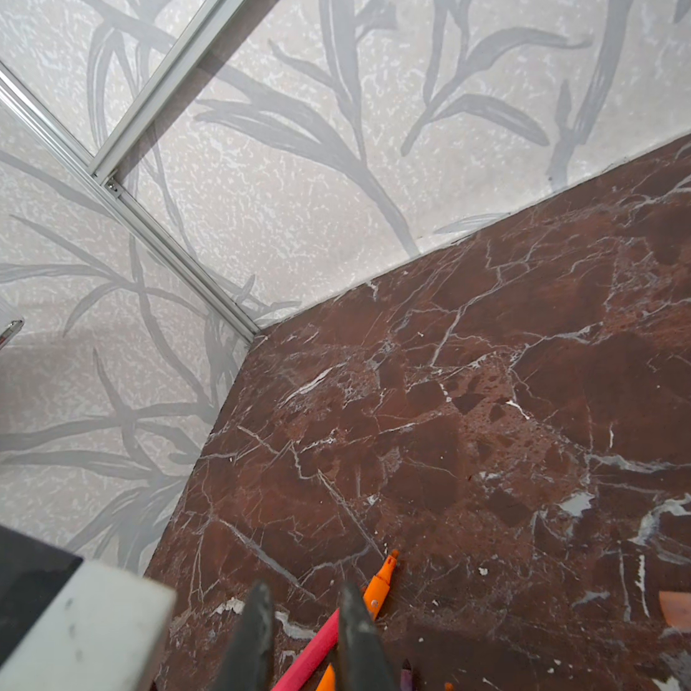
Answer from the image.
Query: Where is the orange pen at [378, 587] left-right relative to the gripper fingers, and how far (centimetres)?
Result: 6.7 cm right.
Query: How far away along the pointing direction is the orange pen at [378, 587] from the gripper fingertips (centimetres)?
Result: About 16.3 cm.
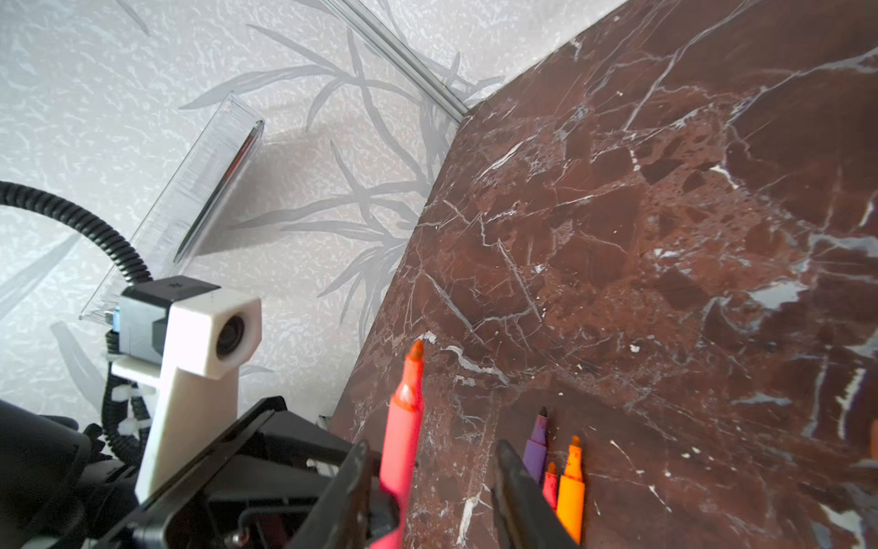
Query: Where is the purple pen at [535, 450] left-right relative to the gripper fingers, and how far (centimetres)?
Result: 8.5 cm right.
Query: How far away along the pointing direction is the orange pen at [571, 490] from the gripper fingertips (centimetres)?
Result: About 6.1 cm.
